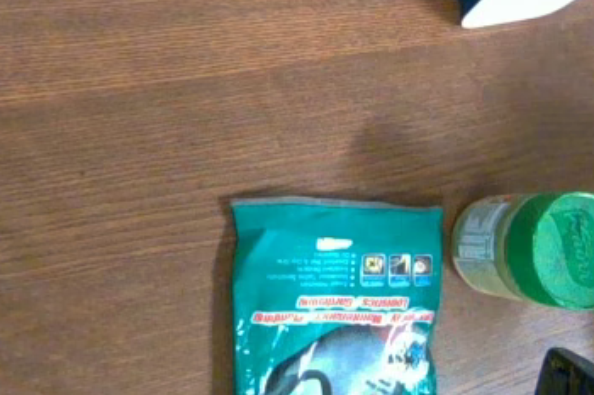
> If a sheet were pulled sideways across the picture so it covered the packet @ column 336, row 263 before the green-lidded jar, which side would it come from, right or left? Format: JSON
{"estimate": "left"}
> Using pixel coordinates with the origin at the top-left corner, does the packet @ column 336, row 263 have a larger x value than the green-lidded jar? Format: JSON
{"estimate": "no"}
